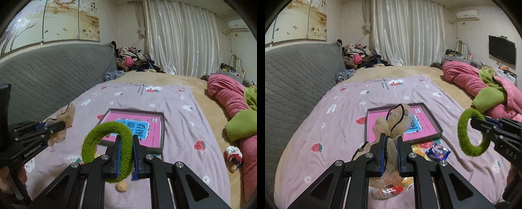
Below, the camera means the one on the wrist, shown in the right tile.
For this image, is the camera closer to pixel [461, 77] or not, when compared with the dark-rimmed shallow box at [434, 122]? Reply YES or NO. NO.
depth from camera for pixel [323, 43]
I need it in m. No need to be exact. 1.01 meters.
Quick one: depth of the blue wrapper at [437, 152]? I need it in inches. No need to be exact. 11 inches.
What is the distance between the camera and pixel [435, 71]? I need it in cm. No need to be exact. 130 centimeters.
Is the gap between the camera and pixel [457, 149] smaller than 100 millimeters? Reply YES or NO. NO.
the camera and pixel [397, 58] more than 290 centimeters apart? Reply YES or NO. NO.
